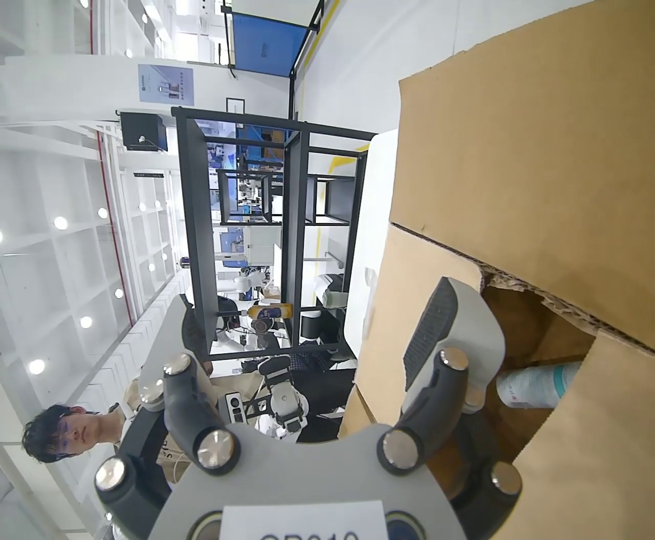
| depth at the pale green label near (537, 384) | 229 mm |
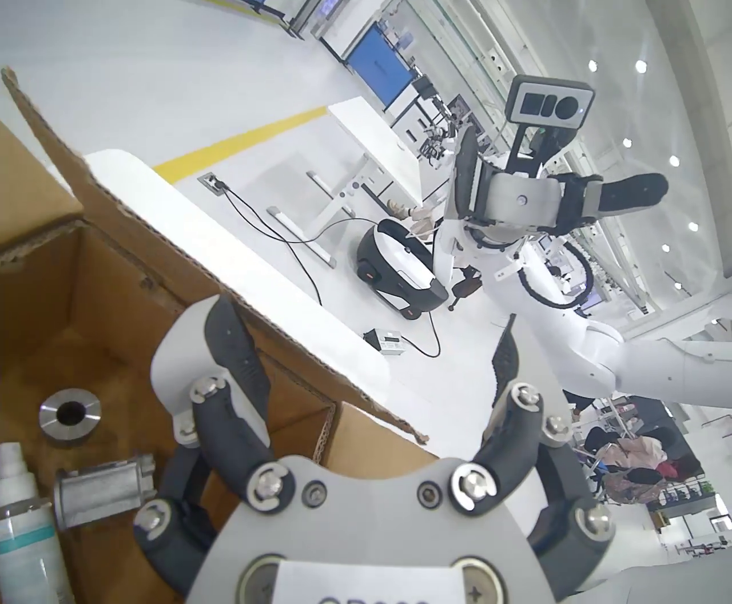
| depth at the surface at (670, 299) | 4869 mm |
